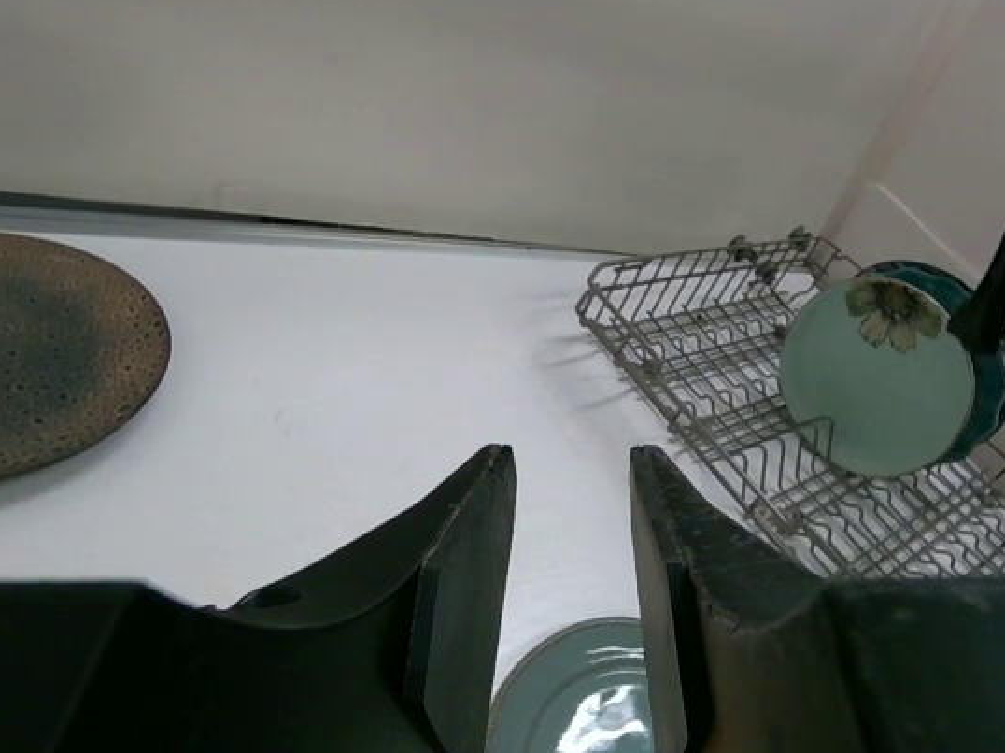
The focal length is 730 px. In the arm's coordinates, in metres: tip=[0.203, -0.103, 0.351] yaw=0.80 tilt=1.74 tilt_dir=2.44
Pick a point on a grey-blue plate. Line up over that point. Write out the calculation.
Grey-blue plate: at (583, 740)
Where the gripper would land: below the image
Gap right in the image ≈ 0.122 m
Gap up in the image ≈ 0.099 m
Image right, in the arm's axes = (cos(yaw), sin(yaw)) = (cos(0.80), sin(0.80)) = (0.697, 0.717)
Image up, in the arm's axes = (-sin(yaw), cos(yaw)) = (-0.717, 0.697)
Move = gap right * image right + gap up * image up = 0.122 * (0.697, 0.717) + 0.099 * (-0.717, 0.697) = (0.014, 0.156) m
Goal = tip + move = (0.203, -0.103) + (0.014, 0.156) = (0.217, 0.053) m
Length of the move = sqrt(0.014^2 + 0.156^2) = 0.157 m
Lined up before moving (within 0.02 m)? 0.157 >= 0.02, so no
